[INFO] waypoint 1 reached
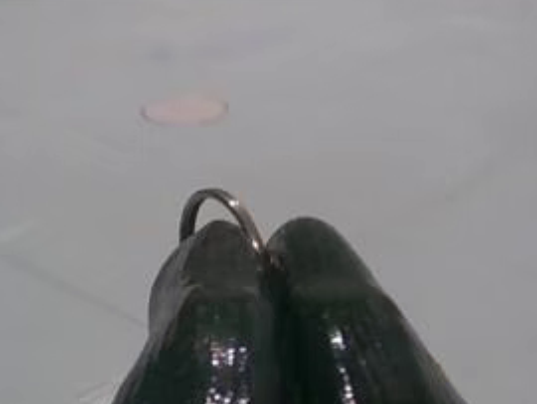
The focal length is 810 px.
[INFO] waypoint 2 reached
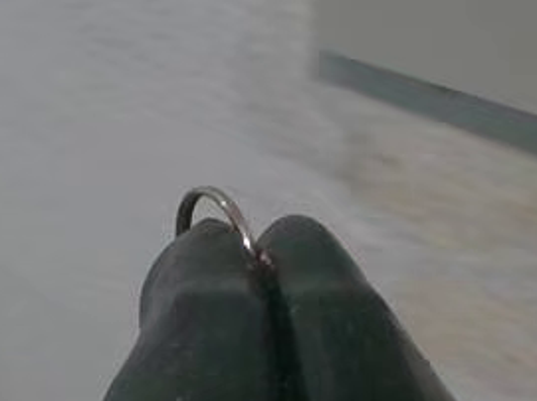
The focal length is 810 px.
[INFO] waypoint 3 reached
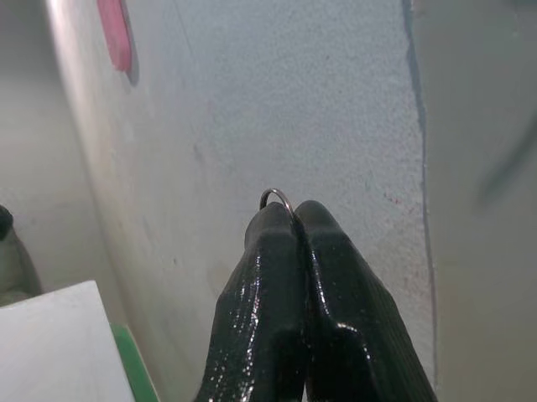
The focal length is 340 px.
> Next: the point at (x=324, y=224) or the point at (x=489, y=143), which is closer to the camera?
The point at (x=324, y=224) is closer to the camera.
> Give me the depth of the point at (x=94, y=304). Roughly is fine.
The point at (x=94, y=304) sits about 75 centimeters away.
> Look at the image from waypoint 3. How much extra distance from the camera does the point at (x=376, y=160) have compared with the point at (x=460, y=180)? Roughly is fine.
It's 3 centimeters deeper.
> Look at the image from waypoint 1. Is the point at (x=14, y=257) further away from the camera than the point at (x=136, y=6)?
no
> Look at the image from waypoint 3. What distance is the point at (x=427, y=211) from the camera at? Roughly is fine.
Around 13 centimeters.
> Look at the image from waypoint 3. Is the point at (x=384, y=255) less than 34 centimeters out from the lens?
yes
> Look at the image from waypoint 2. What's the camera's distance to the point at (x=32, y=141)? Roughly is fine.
It's about 24 centimeters away.
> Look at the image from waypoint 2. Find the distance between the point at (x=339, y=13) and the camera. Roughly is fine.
Around 15 centimeters.
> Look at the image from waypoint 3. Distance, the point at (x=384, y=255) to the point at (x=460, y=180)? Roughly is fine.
Approximately 5 centimeters.
